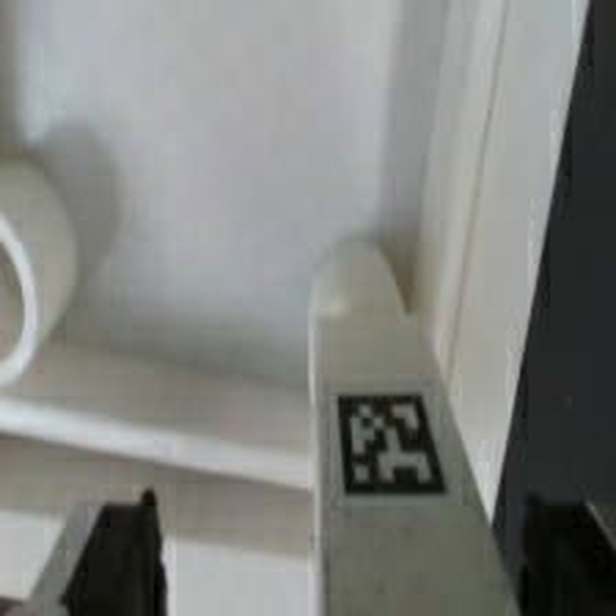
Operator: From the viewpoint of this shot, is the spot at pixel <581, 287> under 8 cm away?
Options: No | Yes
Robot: No
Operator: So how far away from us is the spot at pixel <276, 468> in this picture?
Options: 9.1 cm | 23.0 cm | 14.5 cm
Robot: 14.5 cm
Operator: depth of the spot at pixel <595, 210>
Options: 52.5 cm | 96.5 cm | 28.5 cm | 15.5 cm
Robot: 15.5 cm
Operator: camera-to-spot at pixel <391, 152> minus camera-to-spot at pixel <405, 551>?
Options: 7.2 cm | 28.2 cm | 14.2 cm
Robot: 7.2 cm
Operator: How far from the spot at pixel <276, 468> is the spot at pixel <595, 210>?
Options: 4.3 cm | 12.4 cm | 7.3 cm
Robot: 12.4 cm
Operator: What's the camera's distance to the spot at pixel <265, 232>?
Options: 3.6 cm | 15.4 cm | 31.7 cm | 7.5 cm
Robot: 15.4 cm
